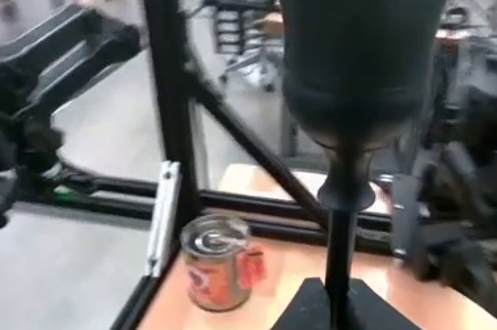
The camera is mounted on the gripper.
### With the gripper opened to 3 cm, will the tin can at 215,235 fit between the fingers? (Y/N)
N

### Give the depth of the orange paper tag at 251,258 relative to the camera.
Approximately 0.475 m

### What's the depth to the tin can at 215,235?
Approximately 0.479 m

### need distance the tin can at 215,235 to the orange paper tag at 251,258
Approximately 0.048 m

